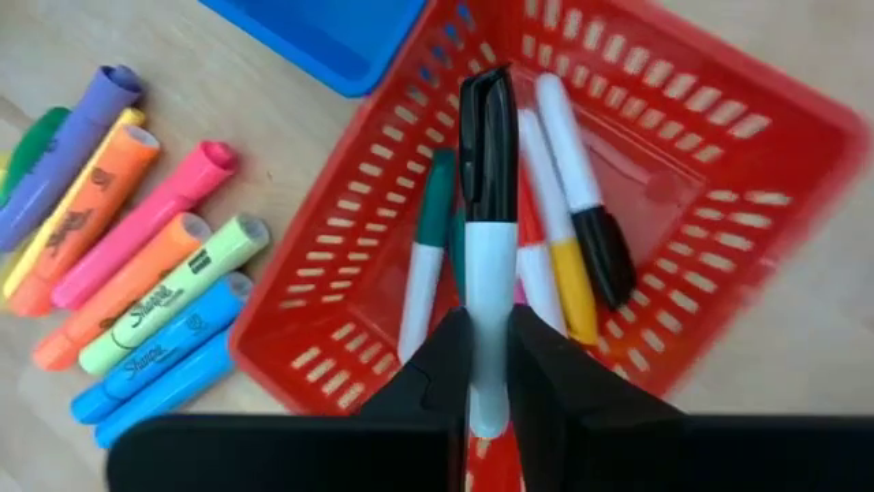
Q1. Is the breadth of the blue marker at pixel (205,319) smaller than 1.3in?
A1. Yes.

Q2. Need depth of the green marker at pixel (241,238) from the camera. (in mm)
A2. I'd estimate 189mm.

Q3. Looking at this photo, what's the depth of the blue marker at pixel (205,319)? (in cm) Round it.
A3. It's about 20cm away.

